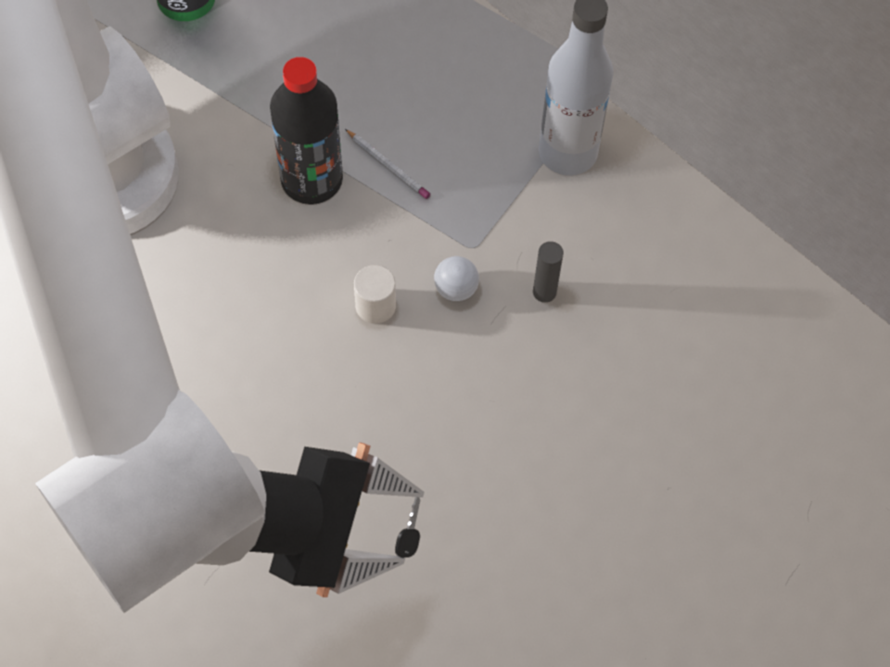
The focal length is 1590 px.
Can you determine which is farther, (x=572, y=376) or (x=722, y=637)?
(x=572, y=376)

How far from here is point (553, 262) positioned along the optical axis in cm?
145.7

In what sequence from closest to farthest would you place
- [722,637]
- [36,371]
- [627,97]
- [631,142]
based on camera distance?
[722,637], [36,371], [631,142], [627,97]

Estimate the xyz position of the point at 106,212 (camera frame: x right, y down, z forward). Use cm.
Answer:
(-23.7, -8.5, 111.6)

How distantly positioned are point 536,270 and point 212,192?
1.103 ft

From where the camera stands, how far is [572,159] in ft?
5.127

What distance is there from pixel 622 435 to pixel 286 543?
408mm

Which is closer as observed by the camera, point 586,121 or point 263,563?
point 263,563

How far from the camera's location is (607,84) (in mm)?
1470

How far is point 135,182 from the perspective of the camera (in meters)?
1.538

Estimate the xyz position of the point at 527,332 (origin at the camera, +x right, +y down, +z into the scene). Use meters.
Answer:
(0.078, -0.001, 1.514)

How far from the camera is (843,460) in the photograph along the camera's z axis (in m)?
1.462

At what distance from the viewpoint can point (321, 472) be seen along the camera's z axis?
47.52 inches

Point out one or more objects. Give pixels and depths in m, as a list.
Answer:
- bottle (306,134): 1.457 m

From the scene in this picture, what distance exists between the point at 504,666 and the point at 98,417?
470mm

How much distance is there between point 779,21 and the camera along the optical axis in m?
2.559

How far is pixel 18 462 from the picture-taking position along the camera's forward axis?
1448 millimetres

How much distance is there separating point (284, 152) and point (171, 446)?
491 mm
